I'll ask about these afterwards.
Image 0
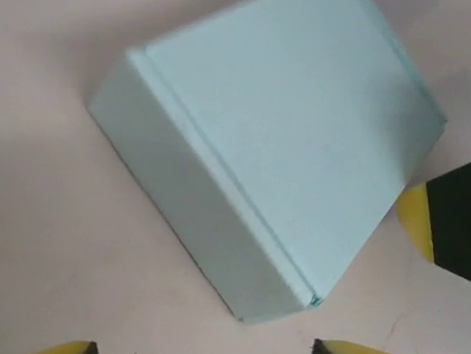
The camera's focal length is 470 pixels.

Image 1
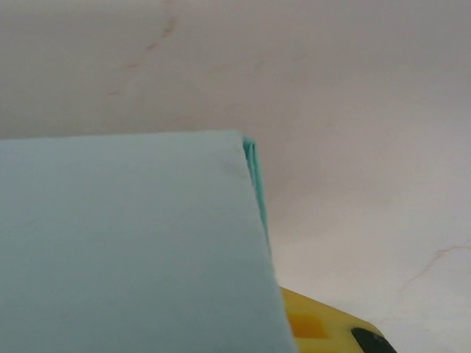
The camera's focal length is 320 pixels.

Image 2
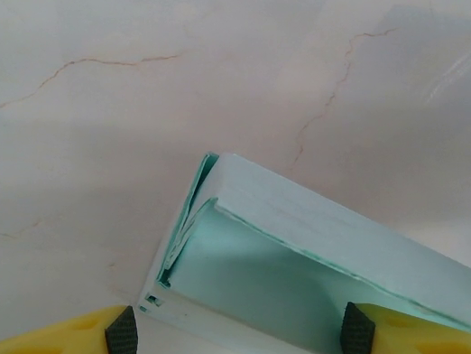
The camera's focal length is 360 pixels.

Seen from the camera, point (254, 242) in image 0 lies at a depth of 149 millimetres.
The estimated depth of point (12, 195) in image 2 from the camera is 176 millimetres.
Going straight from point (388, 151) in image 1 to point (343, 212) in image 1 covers 35 millimetres.
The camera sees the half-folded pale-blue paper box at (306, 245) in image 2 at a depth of 88 millimetres.
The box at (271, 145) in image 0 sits 165 millimetres from the camera.
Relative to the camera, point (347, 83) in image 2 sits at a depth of 294 millimetres.
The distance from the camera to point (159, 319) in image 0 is 164 millimetres.
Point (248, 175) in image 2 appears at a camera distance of 95 millimetres.
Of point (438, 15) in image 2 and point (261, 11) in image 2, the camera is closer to point (261, 11) in image 2.
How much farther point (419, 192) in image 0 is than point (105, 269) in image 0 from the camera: 49 millimetres.
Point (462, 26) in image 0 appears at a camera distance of 424 millimetres.
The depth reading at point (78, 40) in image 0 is 183 millimetres.
